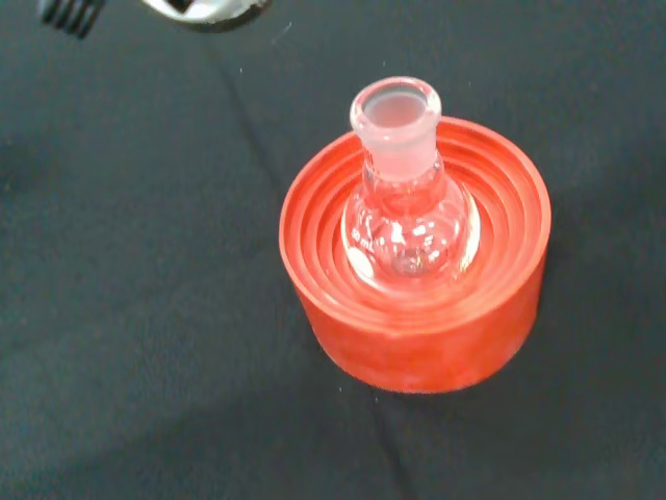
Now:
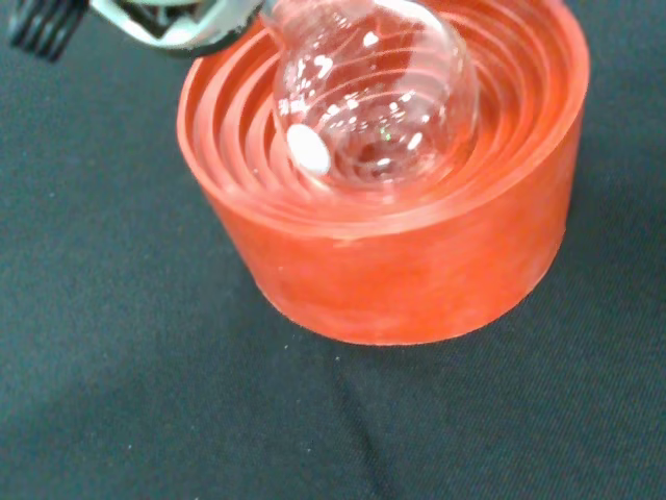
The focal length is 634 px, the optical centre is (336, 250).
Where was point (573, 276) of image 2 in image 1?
[542, 349]
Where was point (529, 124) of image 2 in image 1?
[511, 255]
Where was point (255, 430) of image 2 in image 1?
[321, 448]
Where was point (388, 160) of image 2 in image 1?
[417, 273]
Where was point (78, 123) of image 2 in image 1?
[177, 202]
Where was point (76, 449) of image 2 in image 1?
[197, 456]
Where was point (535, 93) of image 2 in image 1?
[516, 232]
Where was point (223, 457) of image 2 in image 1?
[299, 466]
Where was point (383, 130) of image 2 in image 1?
[414, 254]
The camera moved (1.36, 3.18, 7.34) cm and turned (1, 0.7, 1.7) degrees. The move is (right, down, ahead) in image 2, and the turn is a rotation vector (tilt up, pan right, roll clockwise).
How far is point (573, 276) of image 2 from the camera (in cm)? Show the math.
Match in image 1: (542, 349)
Lens distortion: small
Corrected for the turn = (542, 349) rotated by (-1, -0.7, -1.7) degrees = (537, 354)
Disparity in y = 354 − 276 = 78 px
Pixels from centre = 354 − 250 = 104 px
Depth = (focal length × move down − pixels from centre × move ahead) / disparity = (634 × 3.18 − 104 × 7.34) / 78 = (2016.12 − 763.36) / 78 = 1252.76 / 78 = 16.1 cm
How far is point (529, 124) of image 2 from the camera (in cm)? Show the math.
Match in image 1: (511, 255)
Lens distortion: small
Corrected for the turn = (511, 255) rotated by (-1, -0.7, -1.7) degrees = (503, 261)
Disparity in y = 261 − 124 = 137 px
Pixels from centre = 261 − 250 = 11 px
Depth = (focal length × move down − pixels from centre × move ahead) / disparity = (634 × 3.18 − 11 × 7.34) / 137 = (2016.12 − 80.74) / 137 = 1935.38 / 137 = 14.1 cm
